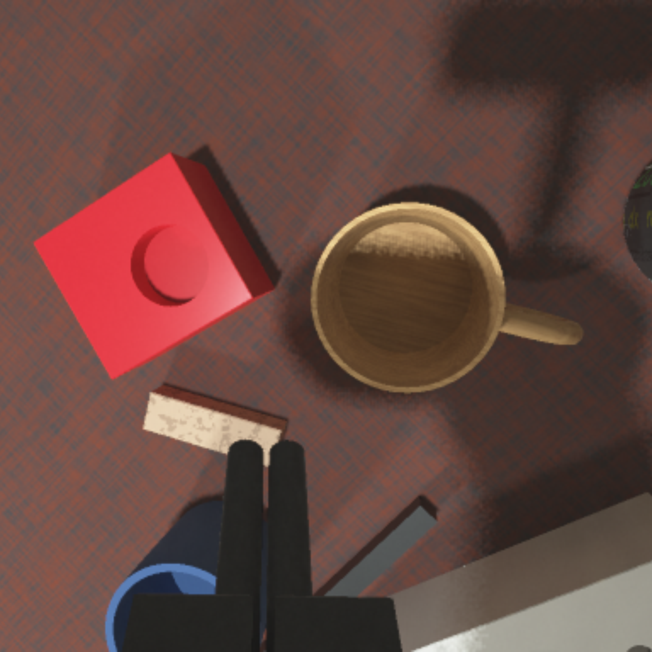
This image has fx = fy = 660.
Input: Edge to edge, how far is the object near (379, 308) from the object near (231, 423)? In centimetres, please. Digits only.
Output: 5.7
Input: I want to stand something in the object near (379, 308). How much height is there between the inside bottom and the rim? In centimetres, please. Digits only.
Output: 6.4
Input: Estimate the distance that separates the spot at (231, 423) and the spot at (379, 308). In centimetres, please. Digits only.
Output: 9.6
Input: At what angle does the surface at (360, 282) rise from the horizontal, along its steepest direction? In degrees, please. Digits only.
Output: 0
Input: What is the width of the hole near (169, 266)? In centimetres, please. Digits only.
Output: 3.7
